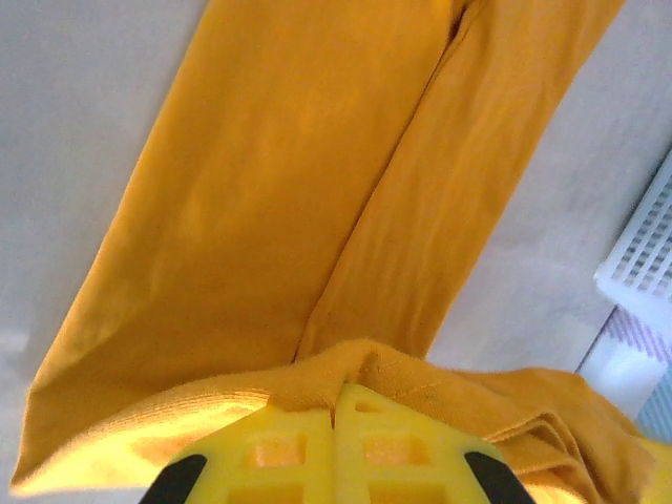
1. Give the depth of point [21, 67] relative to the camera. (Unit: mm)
114 mm, roughly.
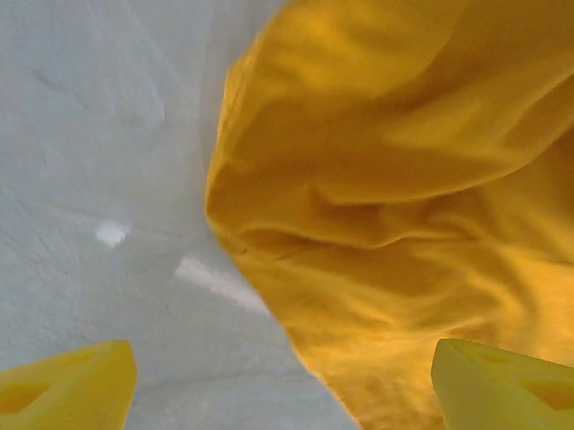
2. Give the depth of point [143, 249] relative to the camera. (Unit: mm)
181 mm, roughly.
